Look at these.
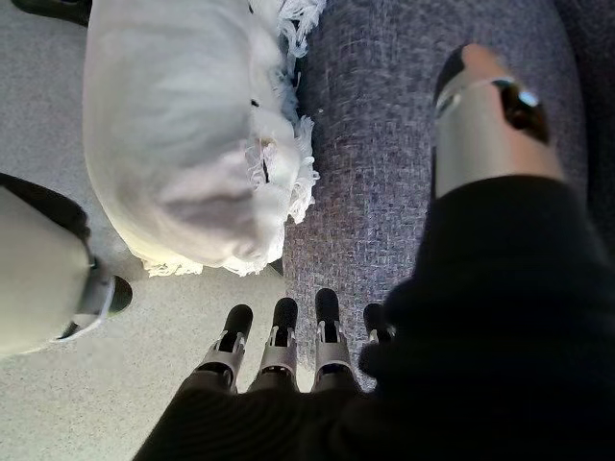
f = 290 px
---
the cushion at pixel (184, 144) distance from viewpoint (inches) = 7.5
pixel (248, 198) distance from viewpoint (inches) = 7.5
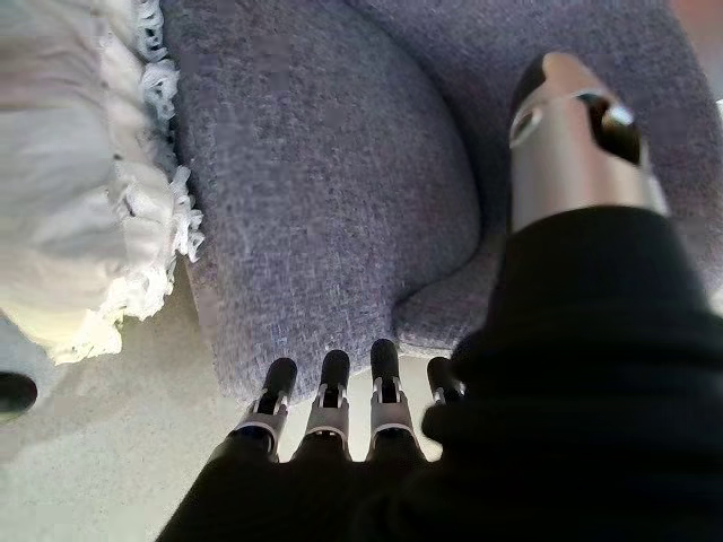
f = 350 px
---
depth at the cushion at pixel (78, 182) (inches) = 10.7
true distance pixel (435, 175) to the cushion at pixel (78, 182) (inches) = 19.2
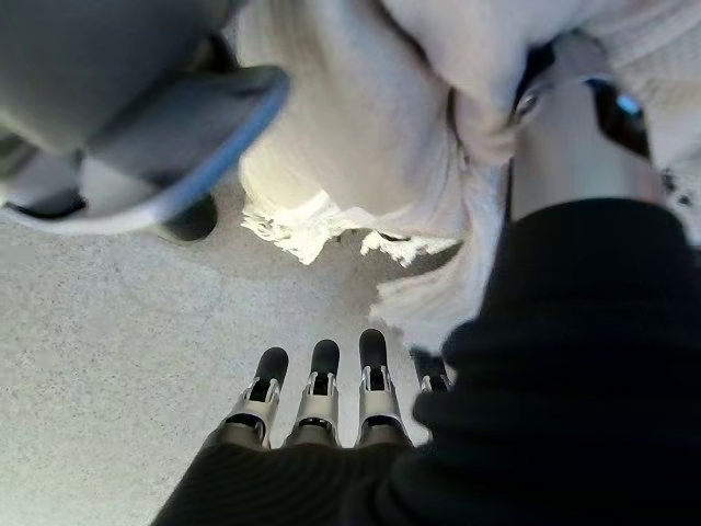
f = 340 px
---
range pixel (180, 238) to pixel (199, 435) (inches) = 8.3
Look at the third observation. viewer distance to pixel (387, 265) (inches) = 15.4
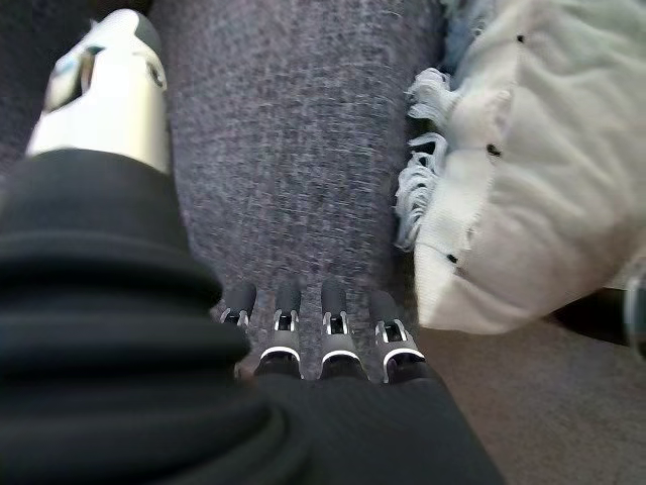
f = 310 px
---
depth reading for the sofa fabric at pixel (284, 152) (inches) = 10.7
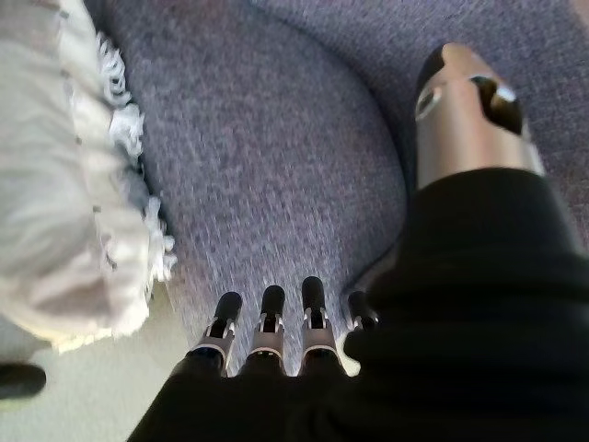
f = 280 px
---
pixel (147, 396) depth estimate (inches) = 22.1
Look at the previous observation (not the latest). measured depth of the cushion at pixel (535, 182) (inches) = 7.8
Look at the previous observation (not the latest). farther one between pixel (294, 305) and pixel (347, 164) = pixel (347, 164)
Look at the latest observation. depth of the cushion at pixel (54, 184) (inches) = 10.1
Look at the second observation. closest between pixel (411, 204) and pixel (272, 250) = pixel (272, 250)
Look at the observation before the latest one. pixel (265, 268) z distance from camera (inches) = 10.9
